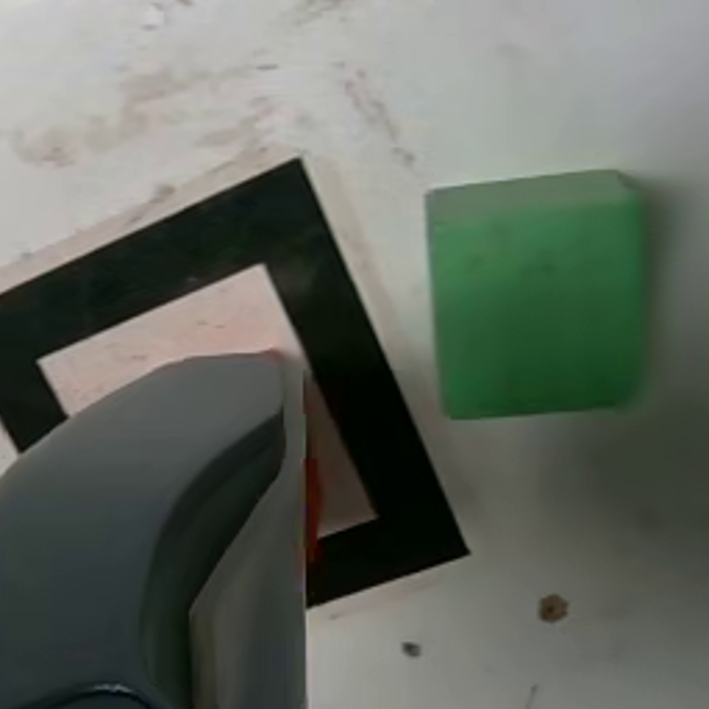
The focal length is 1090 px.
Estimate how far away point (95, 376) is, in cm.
27.4
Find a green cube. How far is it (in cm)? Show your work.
Location: (540, 296)
Opposite edges: (533, 178), (548, 409)
Size in the image = √((548 − 533)² + (409 − 178)²) = 231 px
Physical size ≈ 4.8 cm
Depth = focal length × physical size / size in the image = 1090 × 4.8 / 231 = 22.6 cm
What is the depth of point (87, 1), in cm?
23.5
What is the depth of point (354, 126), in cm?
23.8
